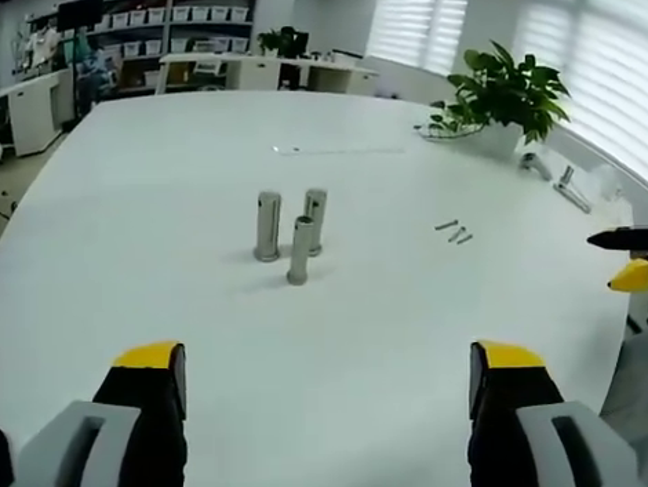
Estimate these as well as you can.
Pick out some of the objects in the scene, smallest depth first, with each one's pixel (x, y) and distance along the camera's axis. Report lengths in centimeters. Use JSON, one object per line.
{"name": "metal cylinder", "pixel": [269, 203], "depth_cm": 24.1}
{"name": "metal cylinder", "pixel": [297, 275], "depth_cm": 24.9}
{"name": "metal cylinder", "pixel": [315, 209], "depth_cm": 25.9}
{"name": "green potted plant", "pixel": [501, 100], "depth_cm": 68.1}
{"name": "white storage bin", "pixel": [155, 15], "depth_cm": 323.2}
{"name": "white storage bin", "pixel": [181, 13], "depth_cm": 340.7}
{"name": "white storage bin", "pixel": [239, 46], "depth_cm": 420.8}

